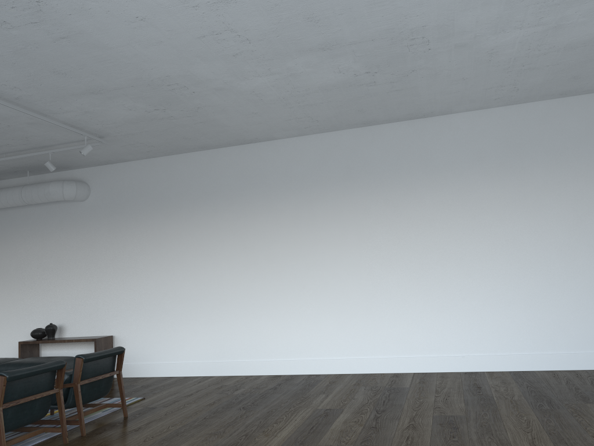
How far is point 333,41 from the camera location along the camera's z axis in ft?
14.4

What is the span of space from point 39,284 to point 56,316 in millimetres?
599

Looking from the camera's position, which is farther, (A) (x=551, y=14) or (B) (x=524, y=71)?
(B) (x=524, y=71)

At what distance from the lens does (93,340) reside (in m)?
7.29

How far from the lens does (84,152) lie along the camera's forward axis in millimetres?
6168

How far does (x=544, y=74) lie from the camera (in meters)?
5.44

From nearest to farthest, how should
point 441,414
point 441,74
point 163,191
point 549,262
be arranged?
point 441,414
point 441,74
point 549,262
point 163,191

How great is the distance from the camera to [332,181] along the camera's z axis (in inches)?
274

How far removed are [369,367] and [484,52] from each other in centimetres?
396

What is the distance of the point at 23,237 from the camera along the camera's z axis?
832 centimetres

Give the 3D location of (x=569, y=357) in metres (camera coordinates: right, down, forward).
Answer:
(3.15, 1.56, 5.96)

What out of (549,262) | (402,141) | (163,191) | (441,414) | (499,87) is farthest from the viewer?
(163,191)

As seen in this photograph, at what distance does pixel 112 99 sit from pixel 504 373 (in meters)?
5.34

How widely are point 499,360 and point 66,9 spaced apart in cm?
572

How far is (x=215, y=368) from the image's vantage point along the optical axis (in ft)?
23.5

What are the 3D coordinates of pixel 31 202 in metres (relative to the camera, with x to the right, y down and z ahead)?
(-4.09, -0.31, 7.92)

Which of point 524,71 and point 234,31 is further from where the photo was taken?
point 524,71

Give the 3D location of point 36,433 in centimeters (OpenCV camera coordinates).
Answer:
(-218, 176, 431)

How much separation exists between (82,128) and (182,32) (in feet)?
9.03

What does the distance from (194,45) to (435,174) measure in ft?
11.8

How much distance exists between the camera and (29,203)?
7952 mm

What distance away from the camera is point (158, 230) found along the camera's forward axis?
7.64 metres

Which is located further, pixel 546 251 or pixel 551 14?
pixel 546 251
